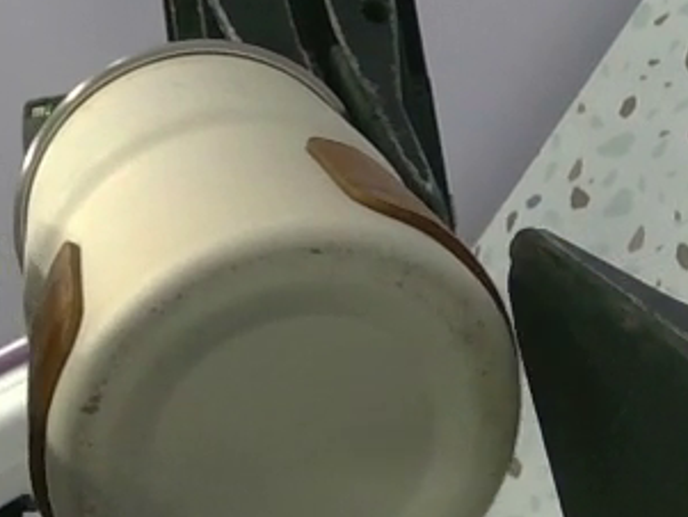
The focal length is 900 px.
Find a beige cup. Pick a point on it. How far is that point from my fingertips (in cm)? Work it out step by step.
Where the fingertips would meet: pixel (249, 250), depth ≈ 14.9 cm
Beige cup: pixel (273, 401), depth ≈ 11.4 cm
Forward = object depth − fingertip depth = 11.4 − 14.9 = -3.5 cm
Right of the fingertips ≈ 0.3 cm
Down from the fingertips ≈ 1.5 cm
Distance = √(forward² + right² + down²) = √((-3.5)² + 0.3² + 1.5²) = 3.8 cm
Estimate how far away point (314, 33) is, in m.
0.227
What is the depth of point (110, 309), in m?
0.109
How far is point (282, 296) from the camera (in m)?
0.109
